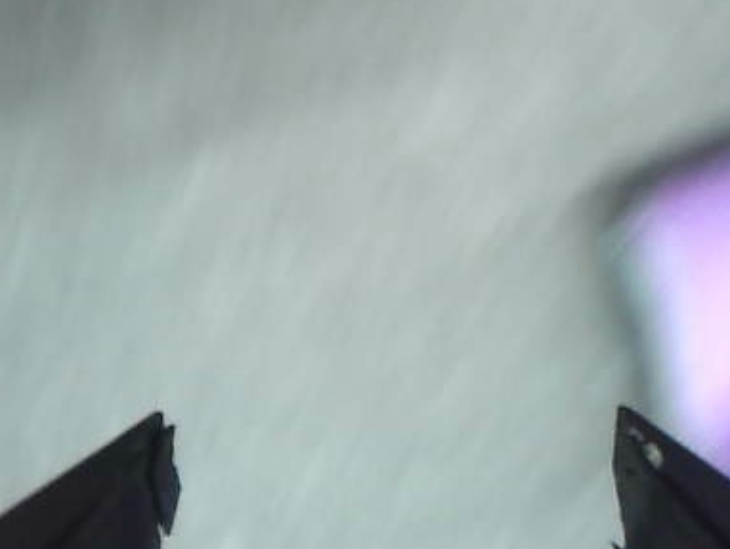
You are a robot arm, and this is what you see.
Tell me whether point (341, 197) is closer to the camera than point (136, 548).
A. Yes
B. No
B
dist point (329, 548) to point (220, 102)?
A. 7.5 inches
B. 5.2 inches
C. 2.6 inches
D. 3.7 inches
B
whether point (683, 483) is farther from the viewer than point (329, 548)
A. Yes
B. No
B
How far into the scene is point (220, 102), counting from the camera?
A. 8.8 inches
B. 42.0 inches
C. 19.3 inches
A
